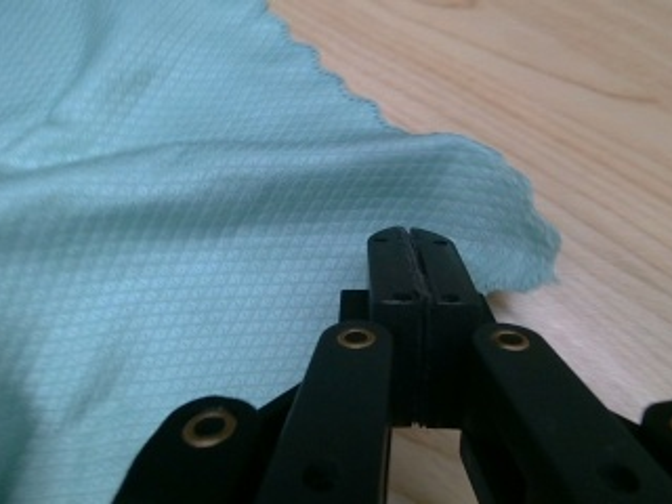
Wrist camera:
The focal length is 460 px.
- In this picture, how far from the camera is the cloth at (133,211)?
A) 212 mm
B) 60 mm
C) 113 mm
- C) 113 mm
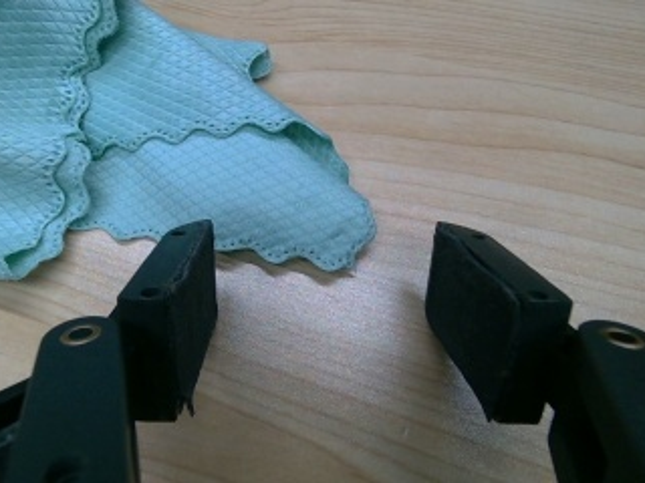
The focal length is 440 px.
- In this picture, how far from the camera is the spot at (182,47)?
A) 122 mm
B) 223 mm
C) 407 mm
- A) 122 mm
